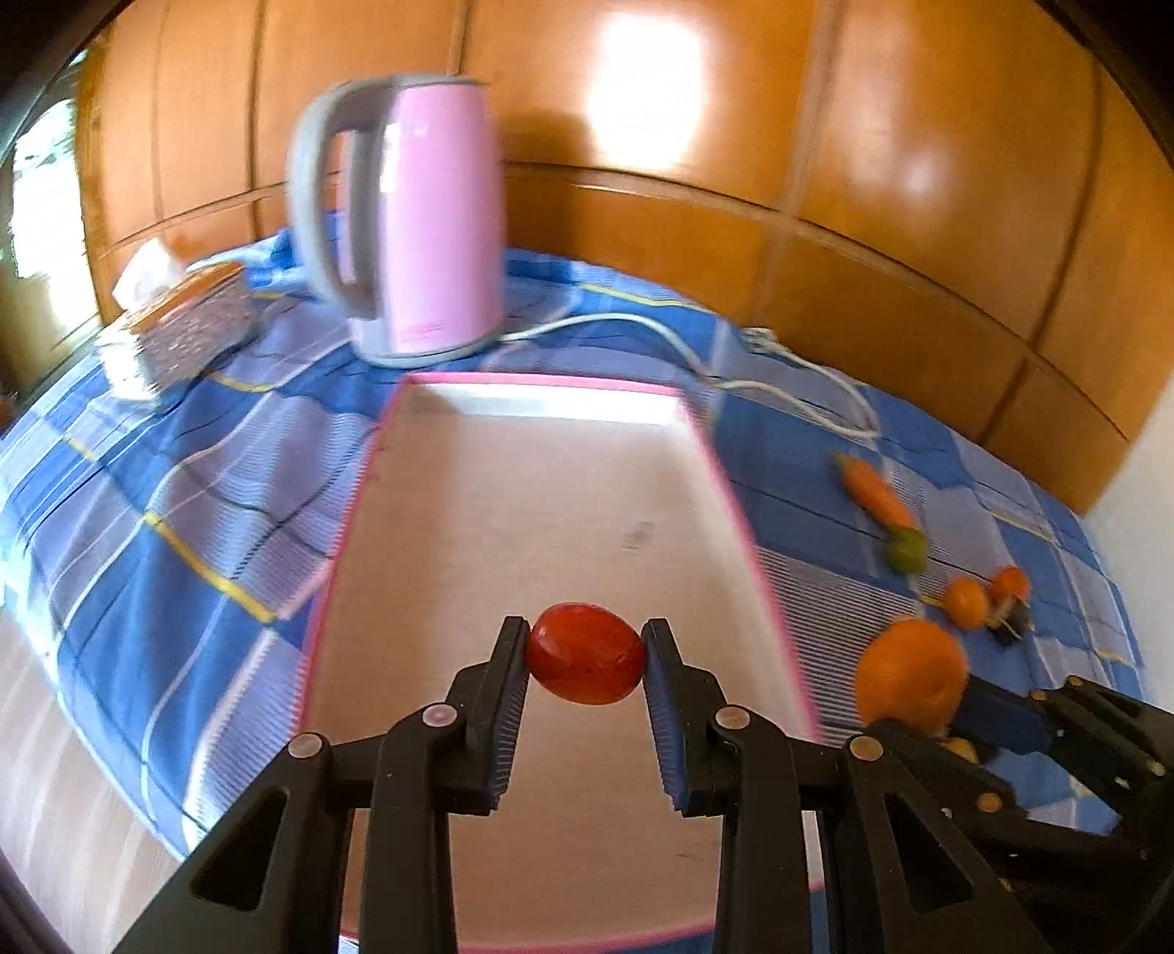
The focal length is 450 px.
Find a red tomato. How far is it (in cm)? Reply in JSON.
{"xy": [585, 654], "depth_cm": 10.8}
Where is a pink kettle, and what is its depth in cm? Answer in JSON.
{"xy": [422, 213], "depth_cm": 25.5}
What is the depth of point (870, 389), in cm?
44.0
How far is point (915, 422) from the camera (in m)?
0.408
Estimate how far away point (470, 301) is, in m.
0.325
